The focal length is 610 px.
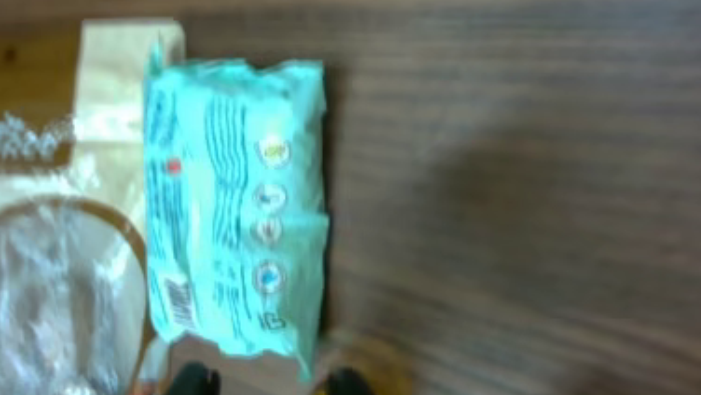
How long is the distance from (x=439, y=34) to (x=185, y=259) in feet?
0.416

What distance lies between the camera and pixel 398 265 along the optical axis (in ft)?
0.768

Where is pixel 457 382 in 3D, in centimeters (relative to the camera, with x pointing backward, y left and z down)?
(-23.7, -4.0, 7.0)

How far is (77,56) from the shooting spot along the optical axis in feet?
0.781

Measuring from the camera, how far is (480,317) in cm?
23.0

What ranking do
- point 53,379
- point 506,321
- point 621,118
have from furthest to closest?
1. point 53,379
2. point 506,321
3. point 621,118

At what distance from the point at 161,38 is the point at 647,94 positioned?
0.178m

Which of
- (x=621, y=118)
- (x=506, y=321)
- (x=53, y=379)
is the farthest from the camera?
(x=53, y=379)

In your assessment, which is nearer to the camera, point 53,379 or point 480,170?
point 480,170

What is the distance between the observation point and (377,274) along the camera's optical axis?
23.7cm

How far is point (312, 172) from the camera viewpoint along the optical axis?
0.704ft

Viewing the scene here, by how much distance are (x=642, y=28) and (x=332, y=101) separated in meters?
0.104

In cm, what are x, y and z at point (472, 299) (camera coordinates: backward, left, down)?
(-22.9, -4.4, 3.7)

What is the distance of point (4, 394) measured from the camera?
0.253 m

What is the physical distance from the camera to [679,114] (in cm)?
20.0

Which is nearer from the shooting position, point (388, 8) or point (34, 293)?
point (388, 8)

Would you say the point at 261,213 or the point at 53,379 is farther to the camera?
the point at 53,379

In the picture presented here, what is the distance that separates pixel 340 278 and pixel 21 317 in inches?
5.30

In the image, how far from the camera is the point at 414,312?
23.6cm

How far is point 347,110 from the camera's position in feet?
0.748

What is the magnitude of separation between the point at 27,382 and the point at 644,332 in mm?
243

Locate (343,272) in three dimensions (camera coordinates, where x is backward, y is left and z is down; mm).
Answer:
(-241, 3, 30)

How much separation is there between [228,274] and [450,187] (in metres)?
0.088
